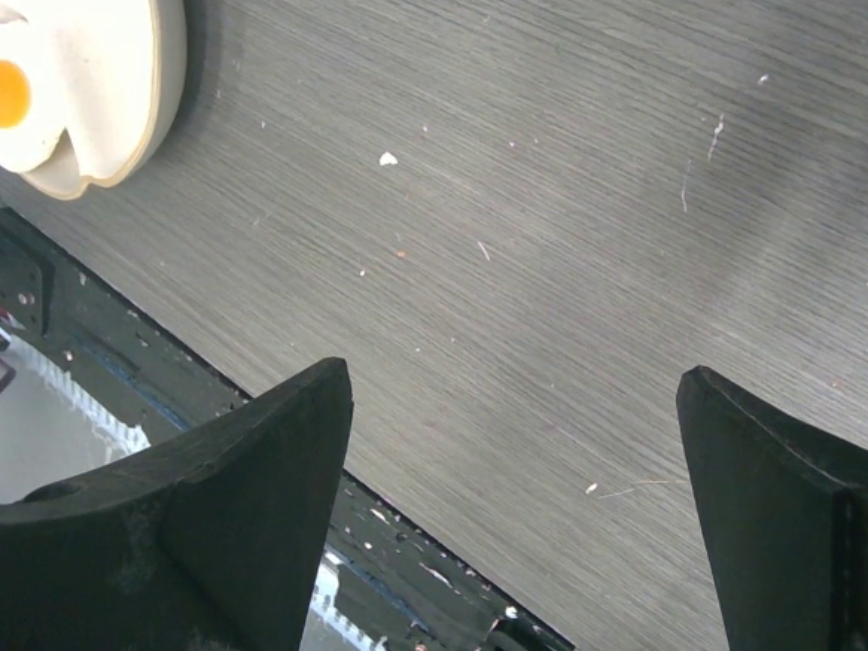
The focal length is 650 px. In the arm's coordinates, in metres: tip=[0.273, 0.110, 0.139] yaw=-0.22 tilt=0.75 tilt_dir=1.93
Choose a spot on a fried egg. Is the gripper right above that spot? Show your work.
Fried egg: pixel (5, 106)
Where the gripper would land: (661, 268)
Offset right in the image ≈ -0.393 m
Offset up in the image ≈ 0.068 m
Image right, in the arm's axes = (cos(yaw), sin(yaw)) = (cos(-0.22), sin(-0.22)) = (0.976, -0.218)
Image up, in the arm's axes = (-sin(yaw), cos(yaw)) = (0.218, 0.976)
Move = offset right × image right + offset up × image up = -0.393 × (0.976, -0.218) + 0.068 × (0.218, 0.976) = (-0.369, 0.152) m
New position = tip + move = (0.273, 0.110) + (-0.369, 0.152) = (-0.096, 0.262) m
Length of the move = √((-0.369)² + 0.152²) = 0.399 m
Lined up (within 0.02 m)? 0.399 ≥ 0.02, so no
